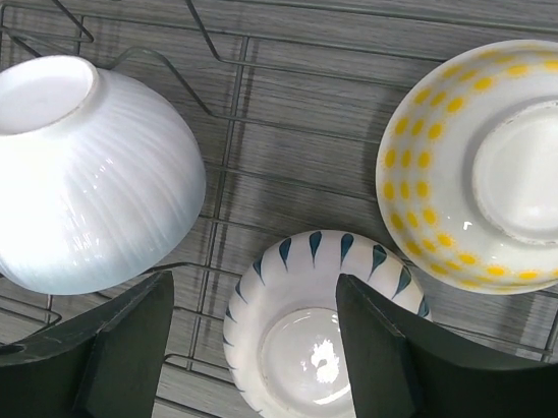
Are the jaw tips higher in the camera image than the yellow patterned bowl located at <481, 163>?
No.
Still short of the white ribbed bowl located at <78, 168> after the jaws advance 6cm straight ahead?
no
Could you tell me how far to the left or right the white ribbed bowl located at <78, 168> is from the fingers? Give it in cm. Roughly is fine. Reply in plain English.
I'd say 7cm to the left.
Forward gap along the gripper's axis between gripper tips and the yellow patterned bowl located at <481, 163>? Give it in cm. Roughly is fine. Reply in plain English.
4cm ahead.
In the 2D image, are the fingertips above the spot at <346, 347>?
Yes.
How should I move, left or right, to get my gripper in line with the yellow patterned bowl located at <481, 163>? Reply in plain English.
Confirmed: right.
